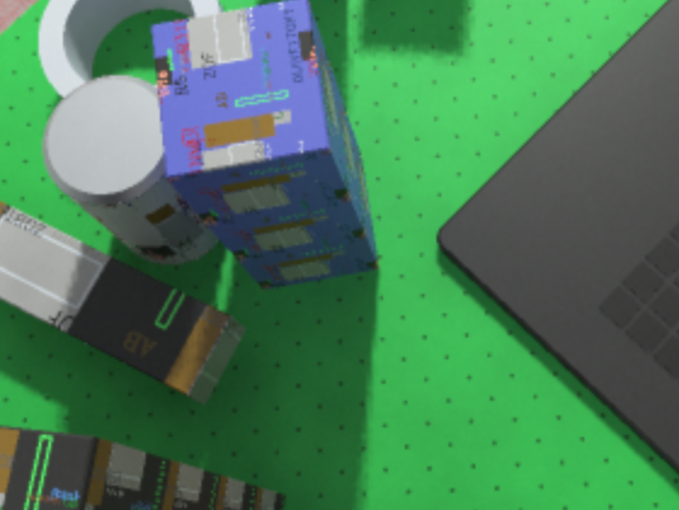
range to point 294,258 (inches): 23
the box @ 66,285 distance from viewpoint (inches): 24
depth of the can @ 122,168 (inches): 21
